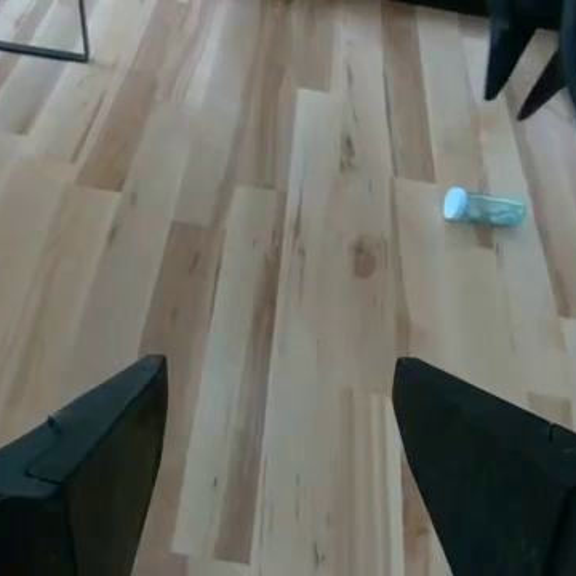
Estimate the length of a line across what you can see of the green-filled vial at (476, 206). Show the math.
Physical span ~ 6.9 cm
Opposite edges: (443, 202), (524, 213)
Apparent span = sqrt((524 - 443)**2 + (213 - 202)**2) = 82 px
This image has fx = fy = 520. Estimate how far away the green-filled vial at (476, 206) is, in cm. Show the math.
Depth = focal length * physical span / apparent span = 520 * 6.9 / 82 = 43.8 cm
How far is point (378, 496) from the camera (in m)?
0.314
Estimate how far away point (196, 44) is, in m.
0.532
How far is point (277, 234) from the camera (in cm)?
41.1
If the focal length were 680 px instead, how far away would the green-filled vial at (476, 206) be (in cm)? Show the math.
Depth = focal length * physical span / apparent span = 680 * 6.9 / 82 = 57.2 cm
